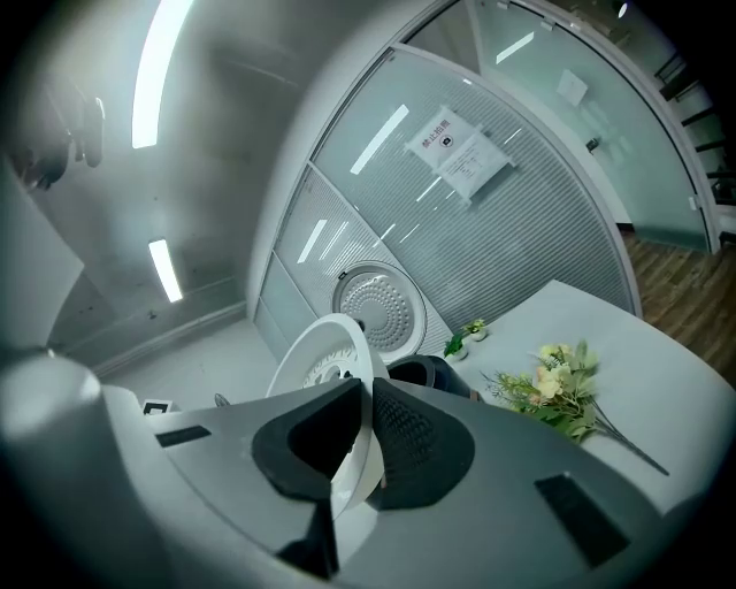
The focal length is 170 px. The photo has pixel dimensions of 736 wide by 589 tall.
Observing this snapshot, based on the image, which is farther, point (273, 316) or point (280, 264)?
point (273, 316)

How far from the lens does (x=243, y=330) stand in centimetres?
300.3

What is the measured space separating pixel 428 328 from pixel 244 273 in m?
2.826

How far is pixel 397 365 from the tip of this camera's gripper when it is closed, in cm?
28.9

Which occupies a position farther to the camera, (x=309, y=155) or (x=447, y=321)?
(x=309, y=155)

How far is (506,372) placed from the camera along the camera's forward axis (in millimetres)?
359

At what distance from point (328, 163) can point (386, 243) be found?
768 millimetres

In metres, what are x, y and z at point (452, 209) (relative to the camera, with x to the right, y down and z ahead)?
(0.455, -0.438, 0.802)

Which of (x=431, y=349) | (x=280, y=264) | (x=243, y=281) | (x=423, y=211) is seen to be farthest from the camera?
(x=243, y=281)

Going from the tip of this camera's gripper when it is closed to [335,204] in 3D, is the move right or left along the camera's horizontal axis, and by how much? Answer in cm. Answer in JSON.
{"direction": "left", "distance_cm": 21.9}

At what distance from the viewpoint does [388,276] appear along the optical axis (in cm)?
38.3

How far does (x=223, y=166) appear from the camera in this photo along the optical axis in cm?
146.1

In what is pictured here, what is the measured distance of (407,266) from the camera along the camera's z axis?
1049 millimetres

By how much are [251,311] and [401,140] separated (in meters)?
3.418

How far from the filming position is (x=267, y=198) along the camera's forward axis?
63.09 inches

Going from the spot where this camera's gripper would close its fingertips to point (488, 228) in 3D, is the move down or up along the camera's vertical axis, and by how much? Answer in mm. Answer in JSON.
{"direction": "up", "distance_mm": 382}

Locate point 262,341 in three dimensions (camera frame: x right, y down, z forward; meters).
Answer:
(-2.051, 0.951, 3.092)

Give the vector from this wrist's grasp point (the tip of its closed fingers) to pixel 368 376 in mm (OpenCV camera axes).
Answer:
(9, 3, 3)

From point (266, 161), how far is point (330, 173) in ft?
3.280

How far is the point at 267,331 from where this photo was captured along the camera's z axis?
9.217 ft

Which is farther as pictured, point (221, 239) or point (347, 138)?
point (221, 239)

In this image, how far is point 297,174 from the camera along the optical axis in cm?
127.7

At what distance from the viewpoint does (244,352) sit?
2812mm

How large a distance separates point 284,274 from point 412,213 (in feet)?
5.043

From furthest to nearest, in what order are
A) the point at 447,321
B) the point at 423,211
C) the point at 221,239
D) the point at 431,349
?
1. the point at 221,239
2. the point at 431,349
3. the point at 447,321
4. the point at 423,211

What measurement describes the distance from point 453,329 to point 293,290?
5.334 feet

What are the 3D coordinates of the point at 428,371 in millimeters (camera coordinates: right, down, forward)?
(106, 131, 269)
